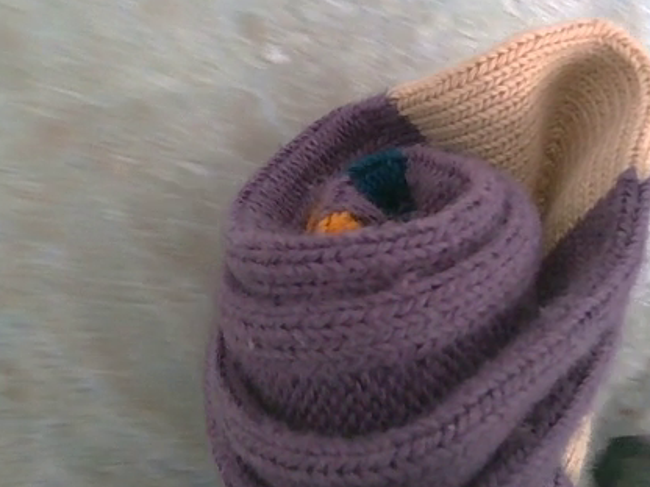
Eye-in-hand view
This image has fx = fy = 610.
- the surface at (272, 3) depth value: 0.097 metres
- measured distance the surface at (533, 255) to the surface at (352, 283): 0.023 metres
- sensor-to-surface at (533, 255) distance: 0.069 metres
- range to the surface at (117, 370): 0.096 metres
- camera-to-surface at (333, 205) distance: 0.083 metres
